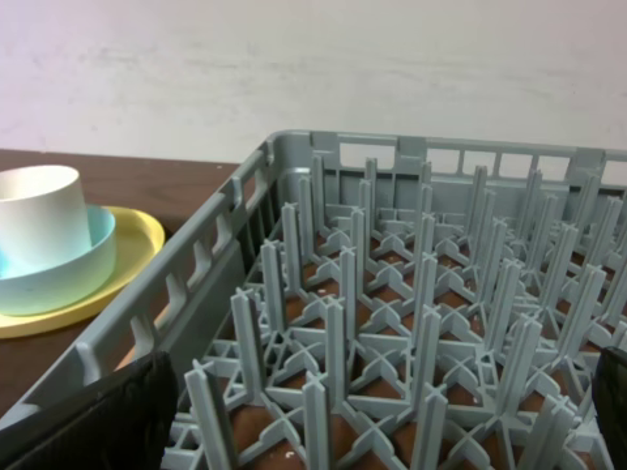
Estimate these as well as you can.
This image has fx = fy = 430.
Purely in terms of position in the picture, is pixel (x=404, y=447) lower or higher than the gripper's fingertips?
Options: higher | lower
lower
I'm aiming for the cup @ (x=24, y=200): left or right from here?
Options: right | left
left
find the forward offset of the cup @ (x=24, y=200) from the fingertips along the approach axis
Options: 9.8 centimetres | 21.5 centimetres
21.5 centimetres
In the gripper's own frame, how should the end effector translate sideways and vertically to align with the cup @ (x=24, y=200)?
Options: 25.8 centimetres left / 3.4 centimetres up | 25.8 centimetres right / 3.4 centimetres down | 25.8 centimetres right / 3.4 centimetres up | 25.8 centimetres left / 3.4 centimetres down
25.8 centimetres left / 3.4 centimetres down
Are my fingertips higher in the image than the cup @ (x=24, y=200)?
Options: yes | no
no
